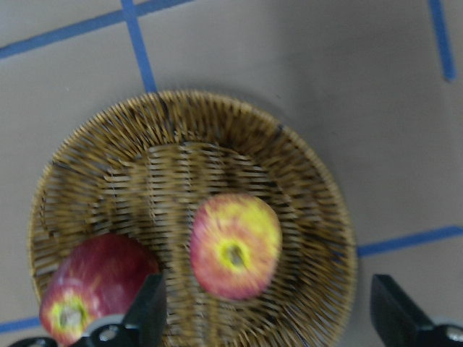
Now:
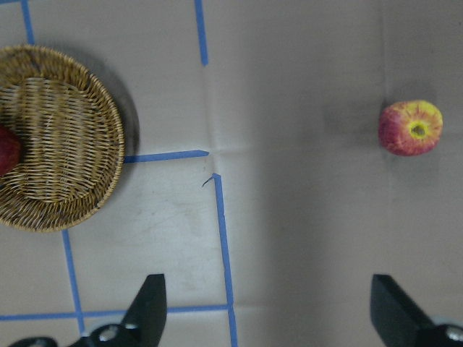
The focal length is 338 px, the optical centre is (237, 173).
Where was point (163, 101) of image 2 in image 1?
[381, 151]
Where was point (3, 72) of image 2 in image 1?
[114, 145]
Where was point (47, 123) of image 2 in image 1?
[190, 219]
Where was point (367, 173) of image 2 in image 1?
out of view
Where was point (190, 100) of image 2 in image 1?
[427, 142]
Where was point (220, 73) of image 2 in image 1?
out of view
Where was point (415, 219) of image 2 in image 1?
out of view
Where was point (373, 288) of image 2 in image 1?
on the gripper
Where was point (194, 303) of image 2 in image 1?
out of view
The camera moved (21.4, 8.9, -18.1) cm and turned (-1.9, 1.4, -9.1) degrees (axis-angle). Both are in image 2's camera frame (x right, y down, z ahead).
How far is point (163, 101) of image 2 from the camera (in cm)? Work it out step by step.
In image 1: (381, 151)
Lens distortion: small
Corrected for the turn = (381, 151) rotated by (1.9, -1.4, 9.1) degrees = (374, 162)
Shift in x = 374 - 163 = 211 px
Pixels from centre = 374 - 237 = 137 px
Depth = (focal length * move right - pixels from centre * move ahead) / shift = (338 * 21.4 - 137 * (-18.1)) / 211 = (7233.2 - (-2479.7)) / 211 = 9712.9 / 211 = 46.0 cm
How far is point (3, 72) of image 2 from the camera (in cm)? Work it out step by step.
In image 1: (114, 145)
Lens distortion: small
Corrected for the turn = (114, 145) rotated by (1.9, -1.4, 9.1) degrees = (111, 113)
Shift in x = 111 - 3 = 108 px
Pixels from centre = 111 - 237 = -126 px
Depth = (focal length * move right - pixels from centre * move ahead) / shift = (338 * 21.4 - (-126) * (-18.1)) / 108 = (7233.2 - 2280.6) / 108 = 4952.6 / 108 = 45.9 cm
